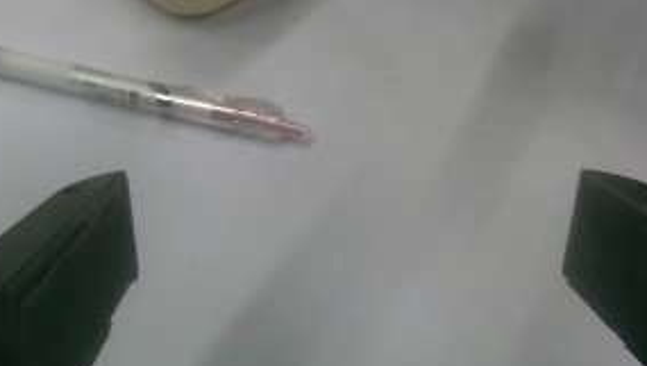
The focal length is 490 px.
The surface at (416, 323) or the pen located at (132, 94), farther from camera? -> pen located at (132, 94)
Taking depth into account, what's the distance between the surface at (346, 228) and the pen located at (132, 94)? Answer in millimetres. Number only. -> 97
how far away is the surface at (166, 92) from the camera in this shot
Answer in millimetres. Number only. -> 187
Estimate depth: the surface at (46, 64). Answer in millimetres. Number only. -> 188
